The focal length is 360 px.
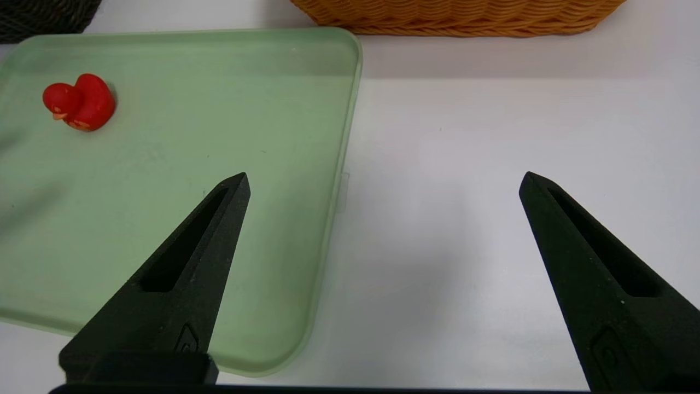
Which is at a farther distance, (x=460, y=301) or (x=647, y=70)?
(x=647, y=70)

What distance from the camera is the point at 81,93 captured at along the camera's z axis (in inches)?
11.94

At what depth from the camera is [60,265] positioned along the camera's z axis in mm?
275

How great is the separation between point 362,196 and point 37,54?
0.394m

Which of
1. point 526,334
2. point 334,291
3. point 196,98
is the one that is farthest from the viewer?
point 196,98

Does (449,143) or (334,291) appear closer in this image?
(334,291)

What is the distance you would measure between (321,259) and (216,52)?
224 mm

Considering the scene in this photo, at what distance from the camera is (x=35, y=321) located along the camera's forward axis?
26.1 centimetres

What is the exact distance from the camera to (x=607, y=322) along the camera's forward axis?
74 millimetres

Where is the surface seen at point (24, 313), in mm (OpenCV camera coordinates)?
(-247, 86, 265)

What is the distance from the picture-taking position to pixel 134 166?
0.297m

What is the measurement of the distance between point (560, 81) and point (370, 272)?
19.5 cm

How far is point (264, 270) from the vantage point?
24.2 centimetres

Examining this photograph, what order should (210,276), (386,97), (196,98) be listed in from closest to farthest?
1. (210,276)
2. (386,97)
3. (196,98)

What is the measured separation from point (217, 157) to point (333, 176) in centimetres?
9.9

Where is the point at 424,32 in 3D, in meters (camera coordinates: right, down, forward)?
(0.057, -0.135, 0.285)

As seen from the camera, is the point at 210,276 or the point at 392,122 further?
the point at 392,122

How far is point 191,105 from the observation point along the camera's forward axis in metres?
0.309

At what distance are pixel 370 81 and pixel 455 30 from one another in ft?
0.251

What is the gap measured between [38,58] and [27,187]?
0.522ft

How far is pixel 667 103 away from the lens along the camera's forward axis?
23.6 centimetres

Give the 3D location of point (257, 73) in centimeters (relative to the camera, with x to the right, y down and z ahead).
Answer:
(-8.3, -11.0, 30.8)

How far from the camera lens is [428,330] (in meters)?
0.211
